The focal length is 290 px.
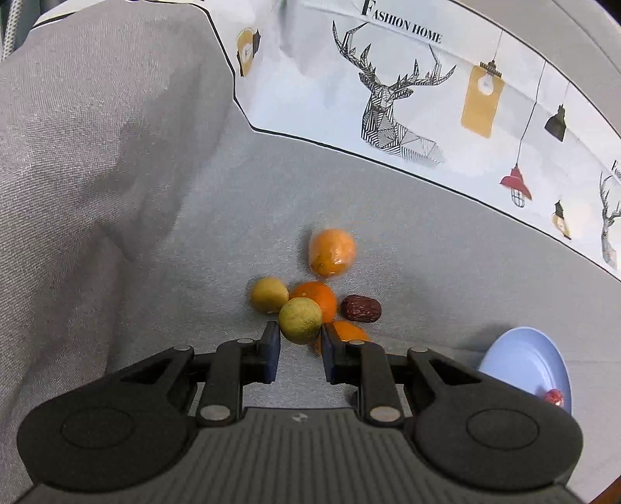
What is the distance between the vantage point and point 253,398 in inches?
7.41

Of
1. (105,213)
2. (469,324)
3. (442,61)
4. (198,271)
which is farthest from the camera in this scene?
(442,61)

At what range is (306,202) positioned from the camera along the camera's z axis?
27.8 cm

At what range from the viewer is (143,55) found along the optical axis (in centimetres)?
13.5

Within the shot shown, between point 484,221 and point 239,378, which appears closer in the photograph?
point 239,378

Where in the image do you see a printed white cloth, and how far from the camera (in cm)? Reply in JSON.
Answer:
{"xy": [387, 77], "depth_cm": 34.2}

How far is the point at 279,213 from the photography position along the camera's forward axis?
26.5cm

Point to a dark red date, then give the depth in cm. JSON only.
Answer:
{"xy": [361, 308], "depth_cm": 22.0}

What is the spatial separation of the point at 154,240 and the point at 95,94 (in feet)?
0.429

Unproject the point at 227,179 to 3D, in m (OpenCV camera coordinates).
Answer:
(-0.074, -0.079, 0.271)

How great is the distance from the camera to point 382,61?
0.333m

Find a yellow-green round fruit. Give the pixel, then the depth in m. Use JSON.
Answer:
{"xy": [300, 321], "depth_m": 0.143}

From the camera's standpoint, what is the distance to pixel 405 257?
272 millimetres

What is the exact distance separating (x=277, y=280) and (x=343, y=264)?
52mm

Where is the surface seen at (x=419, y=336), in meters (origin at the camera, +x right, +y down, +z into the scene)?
(0.104, 0.068, 0.236)

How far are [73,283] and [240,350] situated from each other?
108 mm

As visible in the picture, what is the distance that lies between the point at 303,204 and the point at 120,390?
0.237 m

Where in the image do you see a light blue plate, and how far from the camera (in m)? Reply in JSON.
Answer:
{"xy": [520, 362], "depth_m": 0.231}

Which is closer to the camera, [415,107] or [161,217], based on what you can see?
[161,217]

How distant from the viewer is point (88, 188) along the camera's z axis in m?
0.120

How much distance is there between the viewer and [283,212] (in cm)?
26.6
